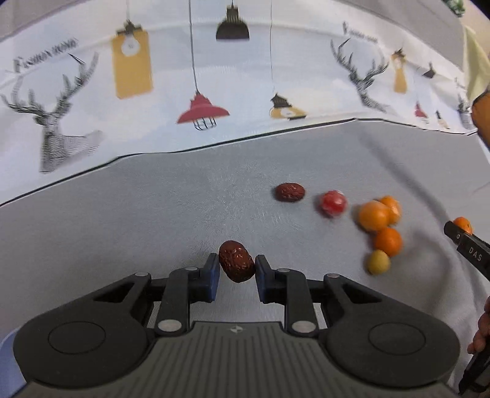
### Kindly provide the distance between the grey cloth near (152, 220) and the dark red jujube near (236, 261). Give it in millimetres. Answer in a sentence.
The dark red jujube near (236, 261) lies at a distance from the grey cloth near (152, 220) of about 126 millimetres.

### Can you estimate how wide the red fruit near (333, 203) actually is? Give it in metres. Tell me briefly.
The red fruit near (333, 203) has a width of 0.030 metres.

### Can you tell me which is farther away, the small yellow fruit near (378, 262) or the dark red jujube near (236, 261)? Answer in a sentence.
Between the dark red jujube near (236, 261) and the small yellow fruit near (378, 262), the one that lies farther from the camera is the small yellow fruit.

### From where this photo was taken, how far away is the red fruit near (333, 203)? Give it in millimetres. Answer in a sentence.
In camera coordinates, the red fruit near (333, 203) has a depth of 241 millimetres.

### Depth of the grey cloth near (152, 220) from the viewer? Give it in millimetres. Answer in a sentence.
Relative to the camera, the grey cloth near (152, 220) sits at a depth of 228 millimetres.

